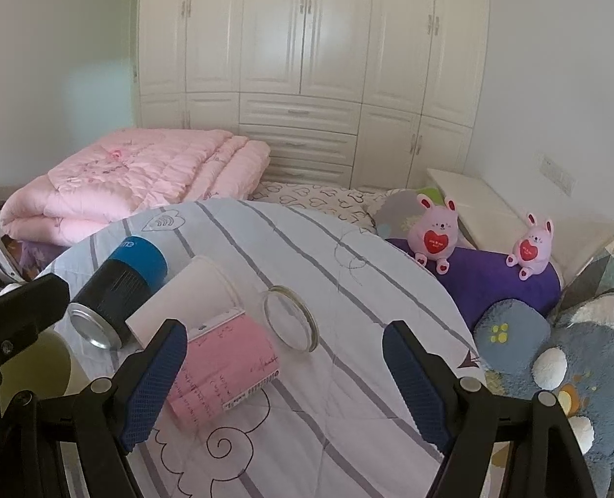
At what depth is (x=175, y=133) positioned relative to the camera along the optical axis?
140.4 centimetres

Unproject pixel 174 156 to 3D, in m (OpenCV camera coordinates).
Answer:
(-0.546, -0.385, 1.129)

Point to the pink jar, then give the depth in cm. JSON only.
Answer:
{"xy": [223, 375], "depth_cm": 18.3}

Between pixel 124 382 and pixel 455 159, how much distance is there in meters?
2.19

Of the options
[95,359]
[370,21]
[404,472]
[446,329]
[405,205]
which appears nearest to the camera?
[404,472]

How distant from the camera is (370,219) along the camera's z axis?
1.38m

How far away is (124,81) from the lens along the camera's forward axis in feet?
8.38

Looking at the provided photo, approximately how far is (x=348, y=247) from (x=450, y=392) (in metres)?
0.34

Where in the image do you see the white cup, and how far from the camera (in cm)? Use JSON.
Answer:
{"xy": [186, 300], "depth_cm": 23.4}

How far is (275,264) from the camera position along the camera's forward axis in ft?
1.21

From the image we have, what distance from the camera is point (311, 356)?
26.5 centimetres

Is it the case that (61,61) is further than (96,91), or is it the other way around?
(96,91)

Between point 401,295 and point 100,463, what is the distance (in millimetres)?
340

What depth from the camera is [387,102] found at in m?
1.72

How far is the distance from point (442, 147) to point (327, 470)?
2068mm

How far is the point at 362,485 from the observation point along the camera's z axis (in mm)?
166

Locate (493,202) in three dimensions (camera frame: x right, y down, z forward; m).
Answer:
(0.952, -0.230, 1.318)

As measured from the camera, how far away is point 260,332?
0.21 meters
